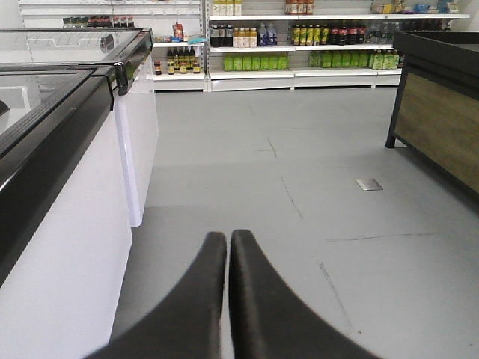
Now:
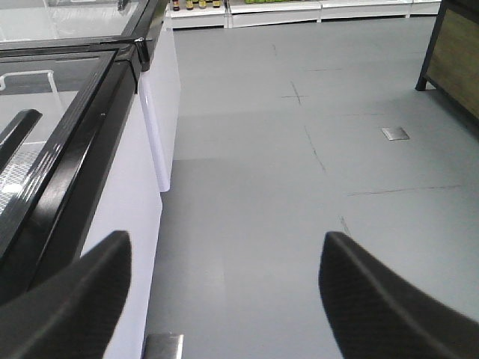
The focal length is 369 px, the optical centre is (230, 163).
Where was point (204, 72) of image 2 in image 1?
[183, 128]
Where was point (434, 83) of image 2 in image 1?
[402, 139]
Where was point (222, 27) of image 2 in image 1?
[202, 91]
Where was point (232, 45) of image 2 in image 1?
[211, 106]
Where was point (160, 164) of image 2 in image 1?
[132, 193]
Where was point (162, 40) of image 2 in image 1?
[141, 82]
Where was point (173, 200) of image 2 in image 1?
[143, 245]
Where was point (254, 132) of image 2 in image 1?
[231, 181]
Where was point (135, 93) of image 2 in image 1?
[111, 109]
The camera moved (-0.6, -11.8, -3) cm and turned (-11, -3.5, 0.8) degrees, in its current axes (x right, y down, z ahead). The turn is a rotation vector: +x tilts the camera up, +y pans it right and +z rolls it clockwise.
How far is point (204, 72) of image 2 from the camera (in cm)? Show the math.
In image 1: (183, 128)
Lens distortion: small
Corrected for the turn = (183, 128) rotated by (11, 3.5, -0.8) degrees = (203, 55)
Parallax in y = 55 - 72 = -17 px
Pixels from centre = 55 - 163 = -108 px
Depth = (focal length * move down - pixels from centre * move ahead) / parallax = (369 * (-11.8) - (-108) * (-3)) / (-17) = (-4354.2 - 324) / (-17) = -4678.2 / (-17) = 275.2 cm
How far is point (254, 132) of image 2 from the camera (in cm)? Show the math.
In image 1: (231, 181)
Lens distortion: small
Corrected for the turn = (231, 181) rotated by (11, 3.5, -0.8) degrees = (254, 110)
Parallax in y = 110 - 132 = -22 px
Pixels from centre = 110 - 163 = -53 px
Depth = (focal length * move down - pixels from centre * move ahead) / parallax = (369 * (-11.8) - (-53) * (-3)) / (-22) = (-4354.2 - 159) / (-22) = -4513.2 / (-22) = 205.1 cm
